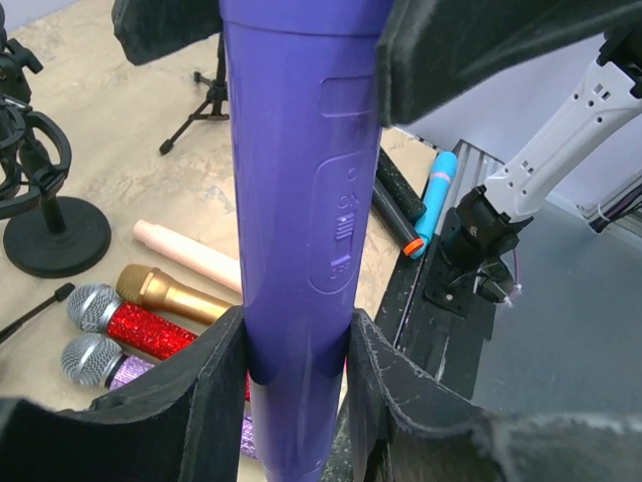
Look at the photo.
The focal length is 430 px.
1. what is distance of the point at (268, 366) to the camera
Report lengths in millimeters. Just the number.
124
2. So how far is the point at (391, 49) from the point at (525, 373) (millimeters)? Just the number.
631
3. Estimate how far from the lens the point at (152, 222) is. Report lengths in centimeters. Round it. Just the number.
56
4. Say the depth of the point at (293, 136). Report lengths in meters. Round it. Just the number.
0.08
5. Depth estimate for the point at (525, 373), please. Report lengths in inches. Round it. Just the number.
23
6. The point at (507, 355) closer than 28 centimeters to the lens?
no
